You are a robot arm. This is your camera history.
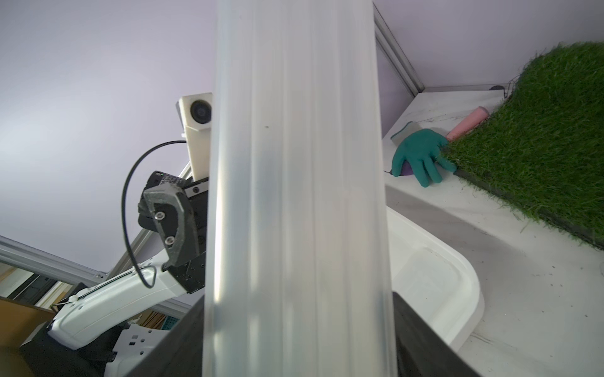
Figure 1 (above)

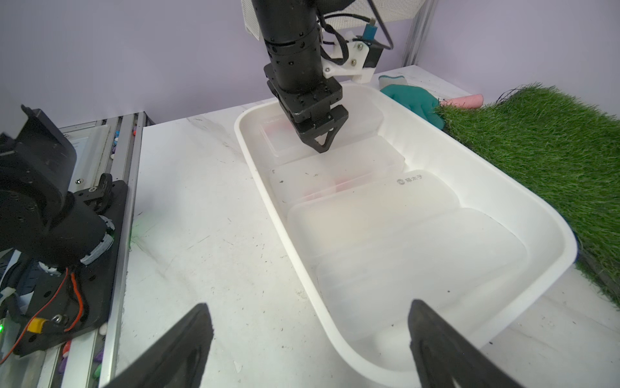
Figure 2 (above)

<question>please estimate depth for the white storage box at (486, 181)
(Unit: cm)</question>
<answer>25.3</answer>
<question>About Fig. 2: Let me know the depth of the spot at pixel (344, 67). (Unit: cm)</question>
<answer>26.9</answer>
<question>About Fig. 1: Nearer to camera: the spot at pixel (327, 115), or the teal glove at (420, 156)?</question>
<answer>spot at pixel (327, 115)</answer>
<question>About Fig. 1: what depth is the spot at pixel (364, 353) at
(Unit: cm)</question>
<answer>7.3</answer>
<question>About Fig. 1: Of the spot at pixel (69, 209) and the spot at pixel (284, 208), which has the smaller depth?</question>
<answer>spot at pixel (284, 208)</answer>
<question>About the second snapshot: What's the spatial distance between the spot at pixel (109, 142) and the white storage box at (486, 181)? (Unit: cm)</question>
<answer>60.4</answer>
